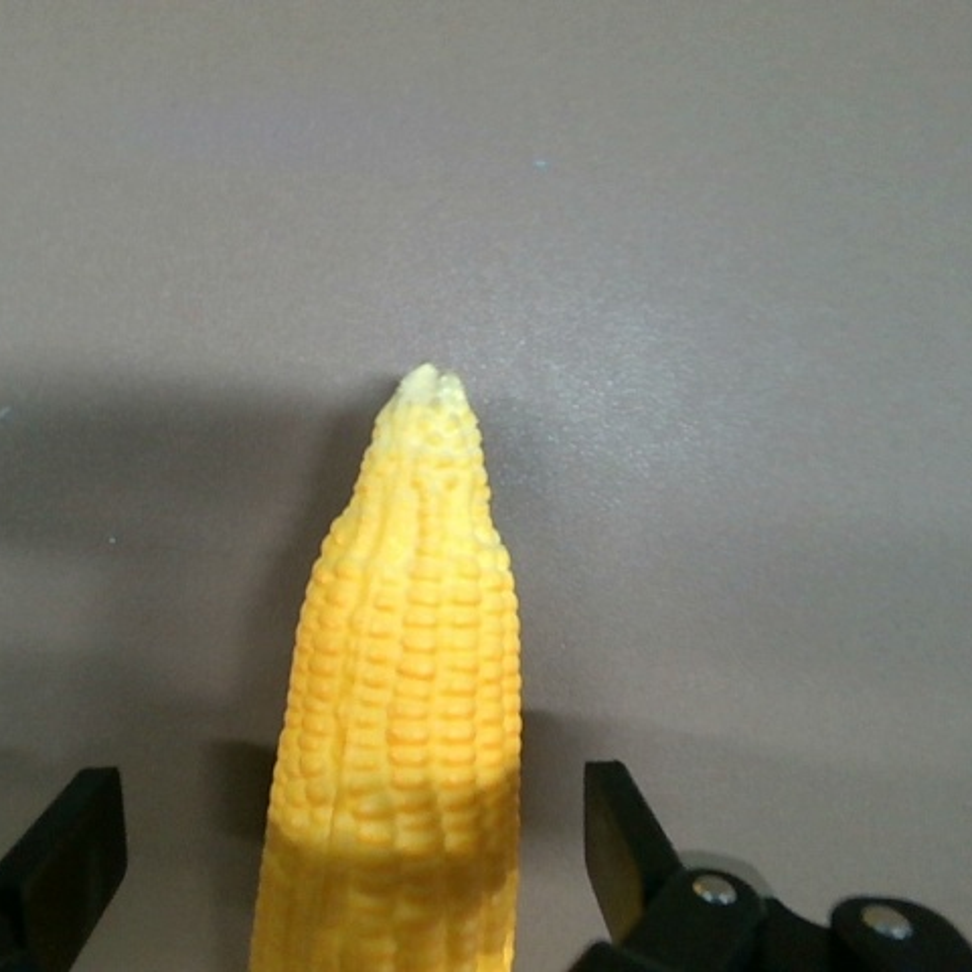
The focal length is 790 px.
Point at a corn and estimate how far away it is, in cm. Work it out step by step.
Pixel: (391, 845)
Opposite edges: (292, 665), (518, 680)
Span in the image = sqrt((518 - 292)^2 + (680 - 665)^2) = 226 px
True span: about 4.0 cm
Depth = focal length * true span / span in the image = 790 * 4.0 / 226 = 14.0 cm
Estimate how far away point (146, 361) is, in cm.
15.6
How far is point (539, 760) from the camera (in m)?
0.167
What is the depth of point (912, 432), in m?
0.164
